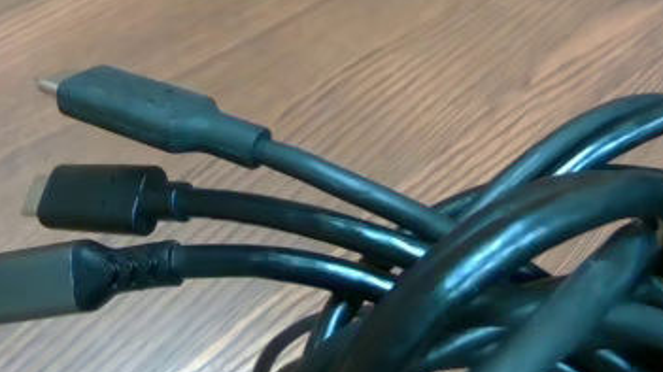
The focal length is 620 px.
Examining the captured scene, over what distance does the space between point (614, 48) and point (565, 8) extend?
70mm

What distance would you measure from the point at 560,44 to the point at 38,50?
49.7cm

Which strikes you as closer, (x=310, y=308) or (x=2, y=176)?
(x=310, y=308)

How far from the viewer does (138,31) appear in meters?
0.557

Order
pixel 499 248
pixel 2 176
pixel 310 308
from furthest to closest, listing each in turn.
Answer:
pixel 2 176
pixel 310 308
pixel 499 248

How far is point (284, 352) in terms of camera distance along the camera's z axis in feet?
1.268

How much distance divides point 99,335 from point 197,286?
6.9 centimetres

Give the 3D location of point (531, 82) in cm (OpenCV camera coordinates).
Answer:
(18.7, -9.7, 58.6)

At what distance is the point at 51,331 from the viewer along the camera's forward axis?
37.3 centimetres

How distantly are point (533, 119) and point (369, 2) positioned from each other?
0.674 ft

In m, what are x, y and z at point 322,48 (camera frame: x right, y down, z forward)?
(-0.010, -0.129, 0.577)

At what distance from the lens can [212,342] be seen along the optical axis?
0.384 m

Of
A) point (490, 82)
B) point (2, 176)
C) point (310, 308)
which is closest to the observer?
point (310, 308)

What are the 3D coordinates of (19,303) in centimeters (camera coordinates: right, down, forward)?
(-4.7, 1.8, 9.0)

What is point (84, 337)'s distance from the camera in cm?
37.4

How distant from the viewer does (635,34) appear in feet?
2.158

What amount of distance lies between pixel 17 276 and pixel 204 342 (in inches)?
12.09

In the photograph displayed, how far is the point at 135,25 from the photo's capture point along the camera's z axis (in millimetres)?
560

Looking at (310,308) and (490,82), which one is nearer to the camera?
(310,308)

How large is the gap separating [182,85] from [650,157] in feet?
1.343

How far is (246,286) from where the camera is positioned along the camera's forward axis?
41.3 cm

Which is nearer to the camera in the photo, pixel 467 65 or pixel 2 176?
pixel 2 176

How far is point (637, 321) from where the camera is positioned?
0.279 feet
